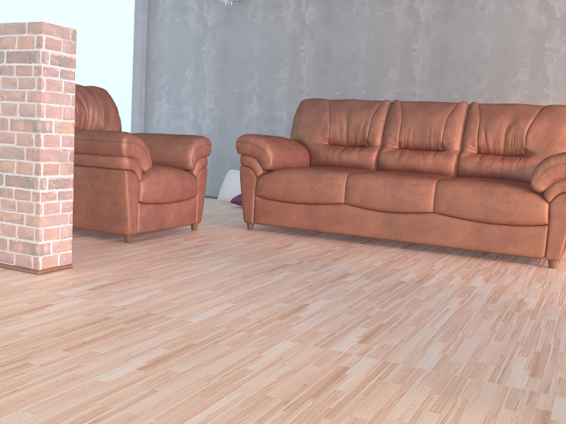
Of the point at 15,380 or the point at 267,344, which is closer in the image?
the point at 15,380

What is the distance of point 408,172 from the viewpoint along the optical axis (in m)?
4.52

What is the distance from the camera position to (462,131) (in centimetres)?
462

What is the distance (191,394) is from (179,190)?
2.55 metres

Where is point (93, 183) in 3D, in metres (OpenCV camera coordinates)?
(-1.07, -0.16, 3.72)

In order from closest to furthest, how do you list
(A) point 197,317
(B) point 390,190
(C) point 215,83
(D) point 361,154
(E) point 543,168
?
(A) point 197,317, (E) point 543,168, (B) point 390,190, (D) point 361,154, (C) point 215,83

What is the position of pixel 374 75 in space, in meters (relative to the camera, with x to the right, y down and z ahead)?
(0.80, -1.20, 5.88)

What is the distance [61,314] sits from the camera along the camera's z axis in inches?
88.7

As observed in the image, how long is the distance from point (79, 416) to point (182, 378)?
0.33m

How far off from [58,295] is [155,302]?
1.23 ft

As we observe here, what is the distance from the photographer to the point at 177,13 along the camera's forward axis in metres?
6.69

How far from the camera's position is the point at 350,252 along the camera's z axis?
153 inches

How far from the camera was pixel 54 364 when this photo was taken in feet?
5.82

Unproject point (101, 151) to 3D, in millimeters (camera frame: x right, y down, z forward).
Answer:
(-996, -334, 3634)

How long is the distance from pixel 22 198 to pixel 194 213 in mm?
1574

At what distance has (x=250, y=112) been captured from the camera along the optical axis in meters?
6.43

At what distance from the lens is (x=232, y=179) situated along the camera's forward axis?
6.26m

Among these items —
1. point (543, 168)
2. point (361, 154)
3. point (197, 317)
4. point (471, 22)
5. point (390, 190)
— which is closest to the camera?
point (197, 317)

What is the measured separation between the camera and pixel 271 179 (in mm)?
4424

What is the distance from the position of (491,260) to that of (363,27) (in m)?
2.77

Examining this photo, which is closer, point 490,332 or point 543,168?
point 490,332

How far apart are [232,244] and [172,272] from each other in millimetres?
910

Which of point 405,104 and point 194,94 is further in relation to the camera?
point 194,94
